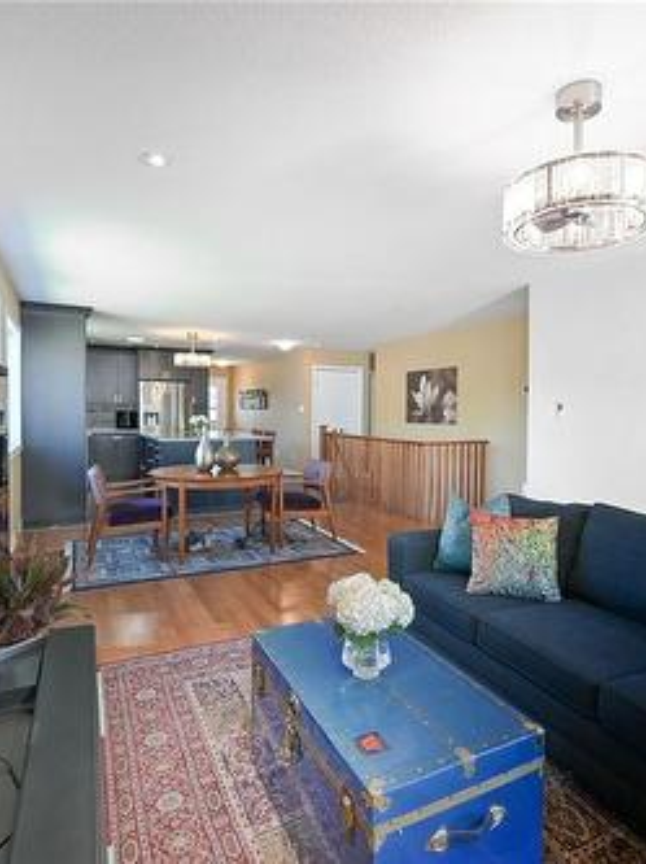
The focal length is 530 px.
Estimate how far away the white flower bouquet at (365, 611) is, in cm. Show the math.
Edge pixels: (327, 606), (415, 606)
Actual size ≈ 26.5 cm
Apparent size = 415 − 327 = 88 px
Distance from the camera = focal length × actual size / apparent size = 530 × 26.5 / 88 = 159.6 cm
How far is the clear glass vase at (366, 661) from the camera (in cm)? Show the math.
Edge pixels: (341, 658), (392, 658)
Actual size ≈ 15.9 cm
Apparent size = 392 − 341 = 51 px
Distance from the camera = focal length × actual size / apparent size = 530 × 15.9 / 51 = 165.2 cm
